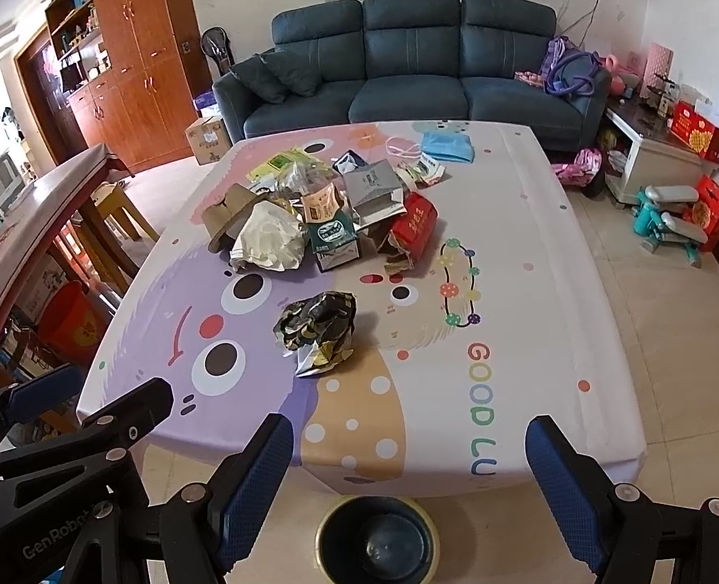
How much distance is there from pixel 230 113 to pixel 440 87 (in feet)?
3.744

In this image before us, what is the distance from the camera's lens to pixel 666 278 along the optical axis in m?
1.102

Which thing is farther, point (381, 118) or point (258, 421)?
point (381, 118)

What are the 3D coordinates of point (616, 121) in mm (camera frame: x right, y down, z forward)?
(1261, -938, 1300)

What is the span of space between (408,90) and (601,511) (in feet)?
6.528

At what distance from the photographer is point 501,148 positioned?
0.554 m

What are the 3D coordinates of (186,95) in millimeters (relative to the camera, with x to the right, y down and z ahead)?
(-1329, -1480, 2117)

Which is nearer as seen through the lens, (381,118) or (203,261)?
(203,261)

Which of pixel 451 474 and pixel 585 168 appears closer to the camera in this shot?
pixel 451 474

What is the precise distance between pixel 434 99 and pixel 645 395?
5.196 feet

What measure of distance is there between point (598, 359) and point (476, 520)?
66.5 centimetres

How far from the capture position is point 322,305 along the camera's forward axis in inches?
11.68

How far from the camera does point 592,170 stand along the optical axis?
136.8 centimetres

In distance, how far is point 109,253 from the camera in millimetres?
1378

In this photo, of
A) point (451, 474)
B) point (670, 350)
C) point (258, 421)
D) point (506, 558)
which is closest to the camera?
point (451, 474)

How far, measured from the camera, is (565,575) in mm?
545

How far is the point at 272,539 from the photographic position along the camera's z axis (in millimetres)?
749

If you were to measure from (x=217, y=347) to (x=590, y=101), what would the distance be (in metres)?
1.902

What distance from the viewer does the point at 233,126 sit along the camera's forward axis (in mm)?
1751

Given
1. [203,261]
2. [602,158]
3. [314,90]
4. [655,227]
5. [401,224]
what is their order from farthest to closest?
1. [314,90]
2. [602,158]
3. [655,227]
4. [203,261]
5. [401,224]

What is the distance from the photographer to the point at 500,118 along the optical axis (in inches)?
58.17

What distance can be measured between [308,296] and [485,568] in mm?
777

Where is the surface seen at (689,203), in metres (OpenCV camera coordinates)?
(1.651, -0.534, 1.171)
